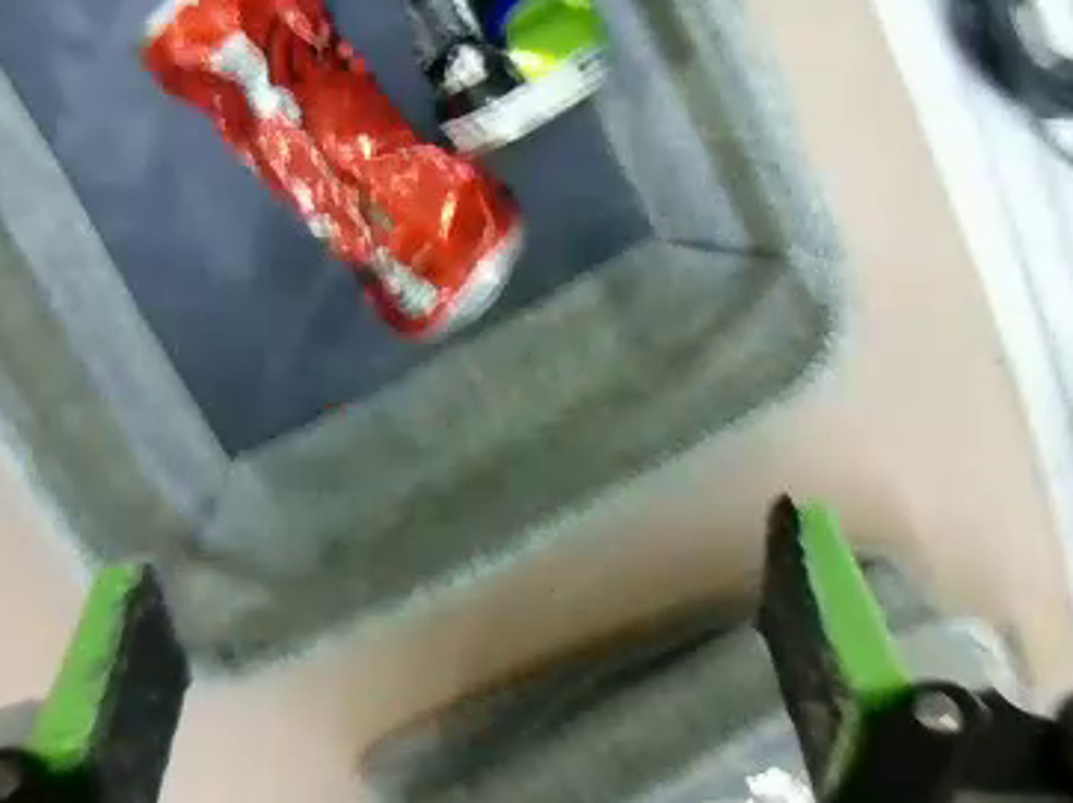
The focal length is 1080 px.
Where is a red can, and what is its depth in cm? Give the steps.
Location: (327, 134)
Edge pixels: (279, 197), (383, 96)
Apparent span = √((383 - 279)² + (197 - 96)²) = 145 px
Actual span ≈ 4.2 cm
Depth = focal length · actual span / apparent span = 1080 · 4.2 / 145 = 31.3 cm
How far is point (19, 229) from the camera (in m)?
0.332
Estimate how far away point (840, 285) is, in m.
0.270
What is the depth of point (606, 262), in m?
0.343
